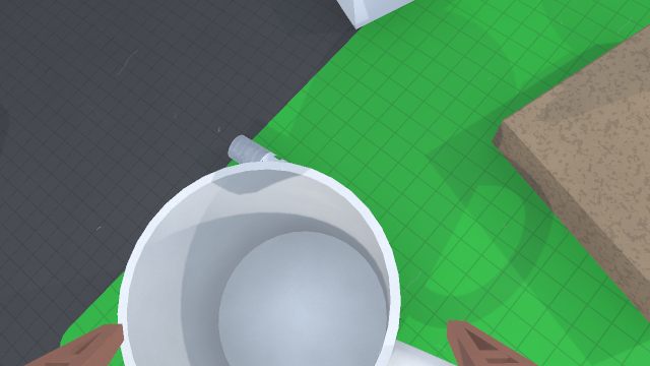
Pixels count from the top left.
Which way to the mug near 264,277 from the tool tip, left or right? Tell me briefly.
Should be left.
Determine the vertical component, in the gripper camera image, of the surface at 264,27's offset from the gripper's pointing line. Tell me briefly.
A correction of 3.7 in up.
in gripper frame, up/down to the surface at 621,103? Tell me briefly.
2.1 in up in the tool frame.
Identify whether the end effector should move up or down in the wrist image to point at the surface at 431,98. Tell me briefly.
Should be up.
Is the surface at 264,27 to your left, gripper-wise? (Y/N)
Y.
What's the approach-axis offset to the mug near 264,277 from the fingertips? Tell me briefly.
Still 4.1 in.
sideways move needed to align with the surface at 431,98? Tell me briefly.
Roughly 2.8 in to the right.
